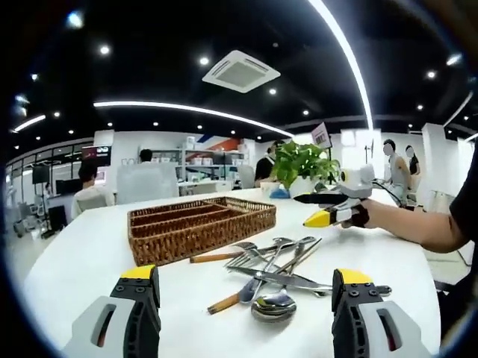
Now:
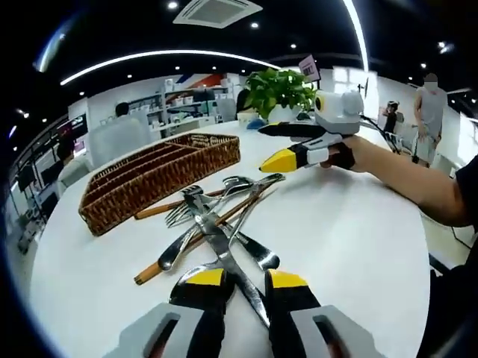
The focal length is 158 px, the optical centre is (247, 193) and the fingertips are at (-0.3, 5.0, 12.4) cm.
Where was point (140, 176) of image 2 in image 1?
[199, 226]
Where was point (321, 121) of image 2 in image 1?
[345, 190]
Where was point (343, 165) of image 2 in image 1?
[359, 223]
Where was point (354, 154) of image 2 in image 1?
[369, 212]
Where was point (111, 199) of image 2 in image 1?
[170, 239]
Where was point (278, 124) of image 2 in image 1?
[310, 193]
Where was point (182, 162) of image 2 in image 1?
[235, 221]
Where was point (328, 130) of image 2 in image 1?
[350, 196]
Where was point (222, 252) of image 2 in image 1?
[291, 284]
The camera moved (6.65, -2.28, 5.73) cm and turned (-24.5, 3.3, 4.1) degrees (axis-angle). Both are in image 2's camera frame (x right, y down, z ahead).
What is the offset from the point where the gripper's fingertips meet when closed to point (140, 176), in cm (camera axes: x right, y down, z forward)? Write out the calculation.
Same point in image 1: (199, 226)
Lens distortion: too large to triangulate
Estimated depth ≈ 19.7 cm
Right of the camera ≈ -16.0 cm
Down from the camera ≈ -2.6 cm
From the fingertips = (right, down, depth) - fingertips = (-16.0, -2.6, 19.7) - (-0.3, 5.0, 12.4) = (-15.7, -7.6, 7.3) cm
Between the fingers? no
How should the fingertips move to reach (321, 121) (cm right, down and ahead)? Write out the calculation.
Same point in image 1: (345, 190)
Lens distortion: too large to triangulate
Estimated depth ≈ 21.8 cm
Right of the camera ≈ 12.1 cm
Down from the camera ≈ -11.7 cm
From the fingertips = (right, down, depth) - fingertips = (12.1, -11.7, 21.8) - (-0.3, 5.0, 12.4) = (12.4, -16.7, 9.4) cm
Between the fingers? no
